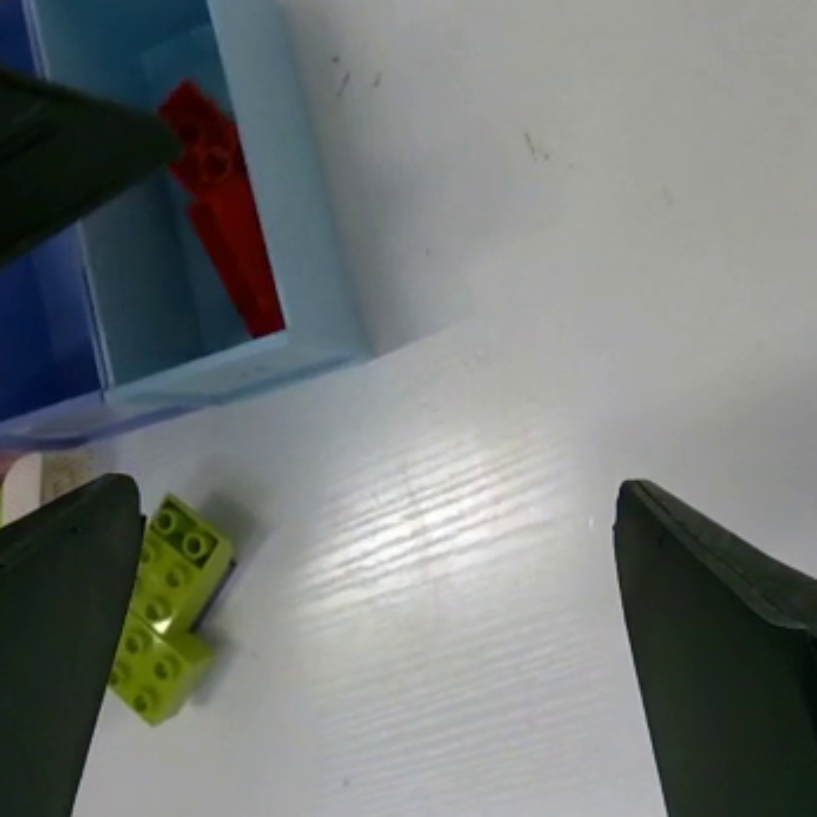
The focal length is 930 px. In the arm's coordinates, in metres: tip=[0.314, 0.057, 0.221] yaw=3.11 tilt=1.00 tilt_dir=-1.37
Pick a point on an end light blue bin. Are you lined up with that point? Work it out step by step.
End light blue bin: at (109, 330)
Spot straight below the gripper: (589, 481)
Gap right in the image ≈ -0.159 m
Gap up in the image ≈ 0.054 m
Image right, in the arm's axes = (cos(yaw), sin(yaw)) = (cos(3.11), sin(3.11)) = (-1.000, 0.032)
Image up, in the arm's axes = (-sin(yaw), cos(yaw)) = (-0.032, -1.000)
Move = gap right · image right + gap up · image up = -0.159 · (-1.000, 0.032) + 0.054 · (-0.032, -1.000) = (0.157, -0.059) m
Target = tip + move = (0.314, 0.057) + (0.157, -0.059) = (0.471, -0.002) m
Length of the move = √(0.157² + (-0.059)²) = 0.168 m
Lined up (within 0.02 m)? 0.168 ≥ 0.02, so no
